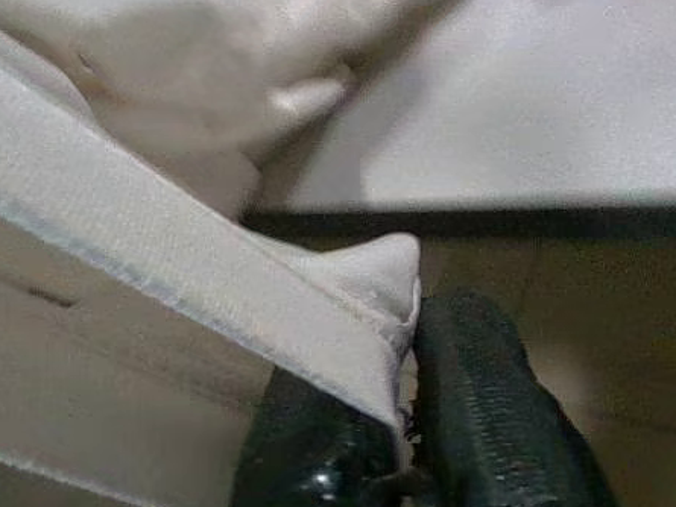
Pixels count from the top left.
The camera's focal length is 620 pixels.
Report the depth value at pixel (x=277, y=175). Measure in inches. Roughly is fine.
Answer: 9
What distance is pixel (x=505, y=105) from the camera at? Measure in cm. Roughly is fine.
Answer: 18
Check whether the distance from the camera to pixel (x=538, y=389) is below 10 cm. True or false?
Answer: true
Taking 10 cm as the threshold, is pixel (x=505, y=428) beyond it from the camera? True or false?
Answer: false
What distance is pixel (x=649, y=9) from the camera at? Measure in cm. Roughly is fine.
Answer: 17
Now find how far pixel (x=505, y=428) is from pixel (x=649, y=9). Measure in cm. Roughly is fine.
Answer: 16
